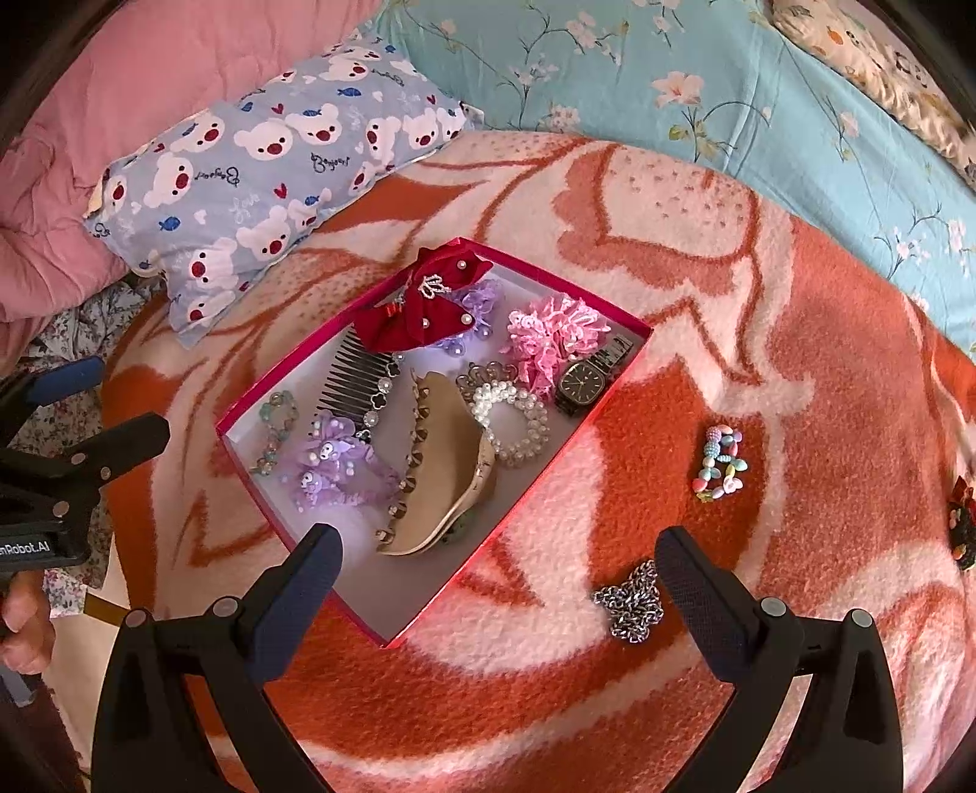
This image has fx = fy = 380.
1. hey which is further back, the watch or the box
the watch
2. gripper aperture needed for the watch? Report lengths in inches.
about 1.1 inches
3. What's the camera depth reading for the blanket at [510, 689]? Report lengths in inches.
about 6.6 inches
